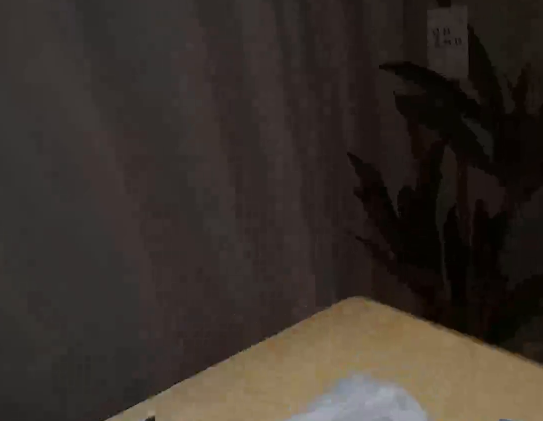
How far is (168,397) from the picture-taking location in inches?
16.46

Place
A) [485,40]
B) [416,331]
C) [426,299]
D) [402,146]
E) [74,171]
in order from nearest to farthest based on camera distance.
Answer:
[416,331], [74,171], [485,40], [426,299], [402,146]

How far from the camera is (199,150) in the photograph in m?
0.937

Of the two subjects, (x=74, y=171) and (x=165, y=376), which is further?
(x=165, y=376)

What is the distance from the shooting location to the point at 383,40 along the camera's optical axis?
115.1 centimetres

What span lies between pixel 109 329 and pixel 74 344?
0.066 metres

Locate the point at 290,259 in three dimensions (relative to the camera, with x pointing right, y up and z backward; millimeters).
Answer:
(38, -104, -1087)

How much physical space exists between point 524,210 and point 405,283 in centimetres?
30.2

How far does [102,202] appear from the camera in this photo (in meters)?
0.850

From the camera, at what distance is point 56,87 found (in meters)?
0.792

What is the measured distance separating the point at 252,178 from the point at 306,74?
24.9 centimetres

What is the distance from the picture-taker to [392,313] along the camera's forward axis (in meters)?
0.500

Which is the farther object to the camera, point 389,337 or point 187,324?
point 187,324

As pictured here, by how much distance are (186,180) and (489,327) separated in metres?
0.710

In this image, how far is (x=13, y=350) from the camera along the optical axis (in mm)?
791

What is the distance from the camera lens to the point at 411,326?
1.541 ft

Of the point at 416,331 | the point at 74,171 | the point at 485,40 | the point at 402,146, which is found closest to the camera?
the point at 416,331

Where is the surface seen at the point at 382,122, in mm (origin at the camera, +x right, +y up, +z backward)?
(264, 219, -1187)

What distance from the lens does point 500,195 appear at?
3.067 feet

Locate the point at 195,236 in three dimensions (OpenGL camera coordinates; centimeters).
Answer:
(-14.8, -4.6, -95.3)

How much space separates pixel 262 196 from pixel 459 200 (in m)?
0.407

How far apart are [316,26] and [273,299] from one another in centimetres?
58.4

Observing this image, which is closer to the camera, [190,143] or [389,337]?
[389,337]
